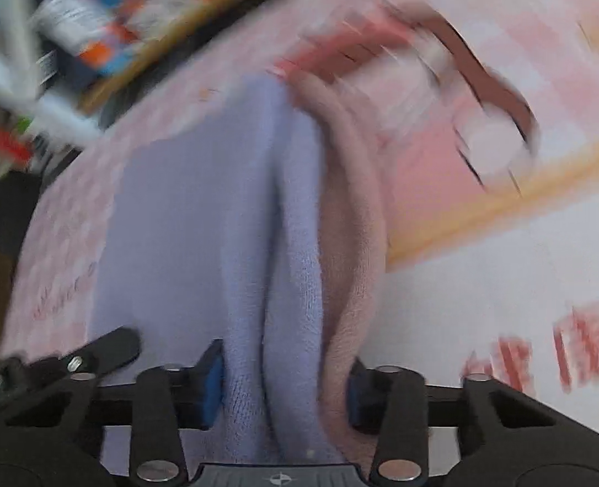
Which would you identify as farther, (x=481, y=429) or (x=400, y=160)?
(x=400, y=160)

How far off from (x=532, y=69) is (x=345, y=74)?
0.127 m

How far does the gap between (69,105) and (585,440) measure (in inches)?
25.17

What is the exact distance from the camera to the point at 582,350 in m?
0.123

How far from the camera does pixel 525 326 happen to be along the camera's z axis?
0.140 m

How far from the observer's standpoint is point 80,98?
21.28 inches

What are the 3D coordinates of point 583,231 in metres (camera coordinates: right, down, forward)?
(0.116, -0.006, 0.139)

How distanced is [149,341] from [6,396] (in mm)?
70

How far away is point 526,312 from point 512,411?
81 mm

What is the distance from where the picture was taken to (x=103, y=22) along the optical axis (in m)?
0.433

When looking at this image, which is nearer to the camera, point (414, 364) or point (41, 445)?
point (41, 445)

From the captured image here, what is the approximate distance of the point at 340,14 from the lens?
0.301 meters

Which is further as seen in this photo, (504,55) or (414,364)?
(504,55)

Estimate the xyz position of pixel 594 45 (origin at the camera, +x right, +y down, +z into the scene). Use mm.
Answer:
(161, -107, 161)

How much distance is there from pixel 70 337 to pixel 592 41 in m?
0.464

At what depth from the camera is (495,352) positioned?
0.144 metres

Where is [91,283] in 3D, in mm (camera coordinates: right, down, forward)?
(-197, 37, 356)

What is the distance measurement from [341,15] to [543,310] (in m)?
0.271

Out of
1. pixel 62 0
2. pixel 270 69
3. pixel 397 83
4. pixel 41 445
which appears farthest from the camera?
pixel 62 0

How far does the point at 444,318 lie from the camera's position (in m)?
0.162

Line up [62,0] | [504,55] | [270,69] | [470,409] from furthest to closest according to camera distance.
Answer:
[62,0], [270,69], [504,55], [470,409]

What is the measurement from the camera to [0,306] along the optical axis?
0.486 metres

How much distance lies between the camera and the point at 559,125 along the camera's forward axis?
16.1 cm
